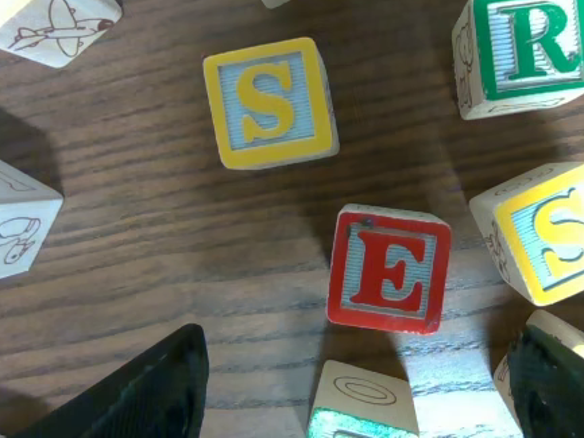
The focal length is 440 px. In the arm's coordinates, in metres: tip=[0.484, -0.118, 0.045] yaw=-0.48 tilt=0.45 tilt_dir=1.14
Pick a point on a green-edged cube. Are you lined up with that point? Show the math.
Green-edged cube: at (362, 404)
Going straight down, the gripper lands at: (353, 323)
Gap right in the image: about 0.002 m
Gap up in the image: about -0.026 m
Image right, in the arm's axes = (cos(yaw), sin(yaw)) = (cos(-0.48), sin(-0.48)) = (0.887, -0.462)
Image up, in the arm's axes = (-sin(yaw), cos(yaw)) = (0.462, 0.887)
Move = gap right * image right + gap up * image up = 0.002 * (0.887, -0.462) + (-0.026) * (0.462, 0.887) = (-0.010, -0.024) m
New position = tip + move = (0.484, -0.118) + (-0.010, -0.024) = (0.474, -0.142) m
Length of the move = sqrt((-0.010)^2 + (-0.024)^2) = 0.026 m
Lined up (within 0.02 m)? 0.026 >= 0.02, so no
